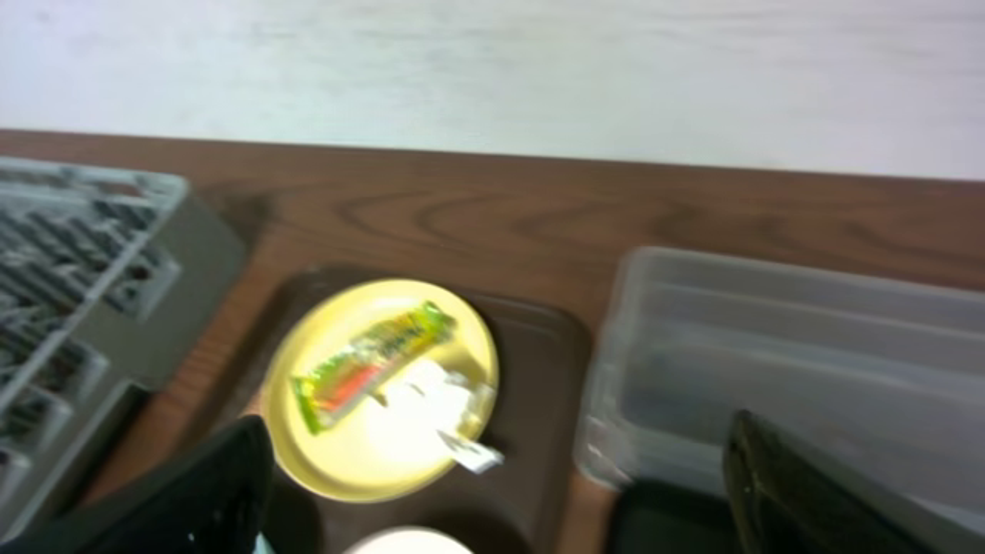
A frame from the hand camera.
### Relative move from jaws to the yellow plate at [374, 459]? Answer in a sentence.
That's 9 centimetres to the left, 21 centimetres down and 21 centimetres forward.

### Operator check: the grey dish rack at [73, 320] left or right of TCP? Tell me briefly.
Looks like left.

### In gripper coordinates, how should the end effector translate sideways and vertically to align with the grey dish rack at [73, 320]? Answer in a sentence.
The gripper should go 31 centimetres to the left and 11 centimetres down.

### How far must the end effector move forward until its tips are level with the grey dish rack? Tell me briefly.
Approximately 25 centimetres.

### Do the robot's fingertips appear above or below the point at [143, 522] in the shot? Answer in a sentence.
In the shot, the robot's fingertips are above the point at [143, 522].

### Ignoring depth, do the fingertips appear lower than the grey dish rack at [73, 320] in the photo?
Yes.

